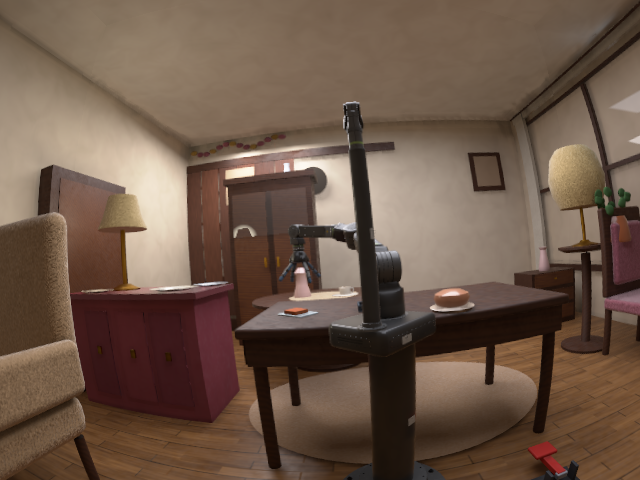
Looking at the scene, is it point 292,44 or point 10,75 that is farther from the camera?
point 292,44

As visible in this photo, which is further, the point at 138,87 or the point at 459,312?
the point at 138,87

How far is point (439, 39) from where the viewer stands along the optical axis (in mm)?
2636

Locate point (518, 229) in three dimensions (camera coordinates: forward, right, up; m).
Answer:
(4.548, 3.289, 0.174)

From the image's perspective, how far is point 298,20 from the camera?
2.353 meters

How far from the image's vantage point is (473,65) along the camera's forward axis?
3069mm

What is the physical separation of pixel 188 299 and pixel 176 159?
11.768ft

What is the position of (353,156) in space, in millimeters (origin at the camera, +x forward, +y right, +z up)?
(921, 100, 249)

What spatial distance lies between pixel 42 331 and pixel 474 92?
16.486ft

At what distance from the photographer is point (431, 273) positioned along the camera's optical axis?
182.93 inches

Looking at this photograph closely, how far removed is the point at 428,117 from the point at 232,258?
3.694 m

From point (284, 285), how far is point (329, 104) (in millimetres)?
2518

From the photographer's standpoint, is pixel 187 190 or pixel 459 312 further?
pixel 187 190

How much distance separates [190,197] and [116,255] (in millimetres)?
2310

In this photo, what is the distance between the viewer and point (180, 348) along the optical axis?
1.836m

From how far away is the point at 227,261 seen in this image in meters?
4.871

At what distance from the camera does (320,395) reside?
221.1 centimetres

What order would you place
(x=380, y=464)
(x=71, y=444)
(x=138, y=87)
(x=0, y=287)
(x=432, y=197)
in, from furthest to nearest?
(x=432, y=197)
(x=138, y=87)
(x=71, y=444)
(x=0, y=287)
(x=380, y=464)

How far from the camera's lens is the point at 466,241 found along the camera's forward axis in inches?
181.94

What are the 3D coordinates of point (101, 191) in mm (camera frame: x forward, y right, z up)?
(2644, -2200, 488)

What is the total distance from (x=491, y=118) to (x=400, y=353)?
16.798ft

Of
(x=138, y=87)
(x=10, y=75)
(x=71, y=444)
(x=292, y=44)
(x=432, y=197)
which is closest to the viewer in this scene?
(x=71, y=444)

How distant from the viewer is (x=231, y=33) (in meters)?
2.414
